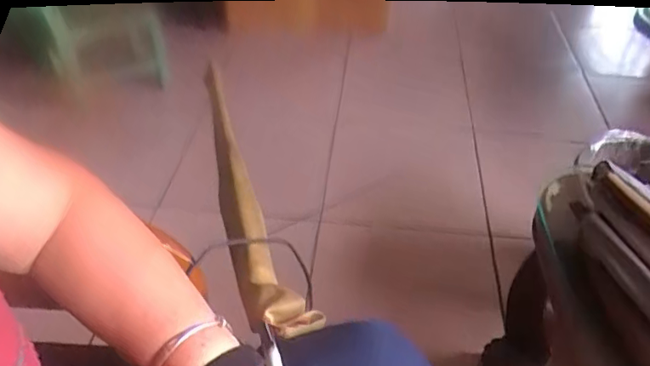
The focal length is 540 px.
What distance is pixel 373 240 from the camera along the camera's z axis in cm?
142.2

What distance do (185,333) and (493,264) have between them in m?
0.977

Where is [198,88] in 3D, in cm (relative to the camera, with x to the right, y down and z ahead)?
(-31.7, -23.6, 136.0)

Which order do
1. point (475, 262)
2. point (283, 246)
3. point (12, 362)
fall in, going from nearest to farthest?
1. point (12, 362)
2. point (283, 246)
3. point (475, 262)

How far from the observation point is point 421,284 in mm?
1385

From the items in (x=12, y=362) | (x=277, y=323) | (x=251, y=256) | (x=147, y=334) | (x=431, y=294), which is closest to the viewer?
(x=12, y=362)

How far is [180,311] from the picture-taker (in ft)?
1.225

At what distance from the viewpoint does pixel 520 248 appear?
53.27 inches

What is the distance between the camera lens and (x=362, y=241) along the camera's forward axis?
1.451 metres

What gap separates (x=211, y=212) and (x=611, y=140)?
91.1 centimetres

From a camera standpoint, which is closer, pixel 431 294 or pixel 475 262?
pixel 475 262

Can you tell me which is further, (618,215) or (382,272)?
(382,272)

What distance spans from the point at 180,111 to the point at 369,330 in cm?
105.0

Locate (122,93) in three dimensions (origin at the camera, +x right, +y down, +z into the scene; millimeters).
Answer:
(-581, -258, 1556)

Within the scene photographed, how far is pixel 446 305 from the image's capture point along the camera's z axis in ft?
4.481

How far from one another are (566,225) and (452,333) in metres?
0.753

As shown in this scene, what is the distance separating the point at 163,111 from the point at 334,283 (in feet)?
2.194

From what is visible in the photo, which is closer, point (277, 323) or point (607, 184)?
point (277, 323)

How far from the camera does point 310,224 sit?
4.636ft

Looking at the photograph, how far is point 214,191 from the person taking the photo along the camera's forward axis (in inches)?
51.57

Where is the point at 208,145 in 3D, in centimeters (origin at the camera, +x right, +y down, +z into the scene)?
(-27.9, -9.1, 130.0)

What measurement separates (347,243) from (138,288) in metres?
1.129

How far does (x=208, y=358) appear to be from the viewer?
0.364 m
